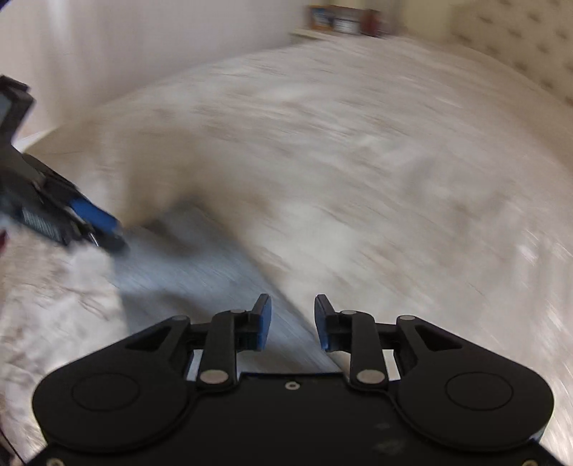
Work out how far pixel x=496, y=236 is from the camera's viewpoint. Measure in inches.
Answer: 11.4 inches from the camera.
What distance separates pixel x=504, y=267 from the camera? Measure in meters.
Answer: About 0.260 meters from the camera.
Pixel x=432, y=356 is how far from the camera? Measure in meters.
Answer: Around 0.061 meters.
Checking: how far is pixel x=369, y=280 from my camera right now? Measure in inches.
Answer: That's 10.2 inches.
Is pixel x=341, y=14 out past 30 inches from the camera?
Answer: Yes.
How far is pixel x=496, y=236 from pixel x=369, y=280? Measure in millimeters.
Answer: Just about 211 millimeters.
